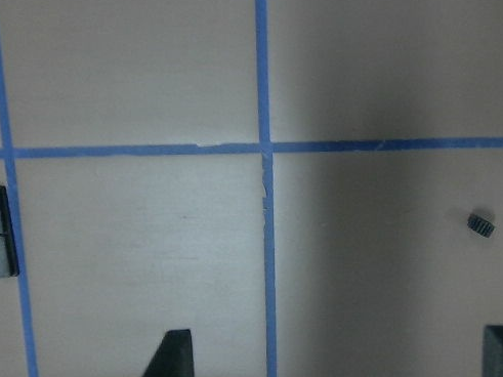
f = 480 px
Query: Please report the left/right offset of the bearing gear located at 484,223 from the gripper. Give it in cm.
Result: Right 14.4cm
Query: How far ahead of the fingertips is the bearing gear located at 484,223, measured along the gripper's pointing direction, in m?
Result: 0.243m
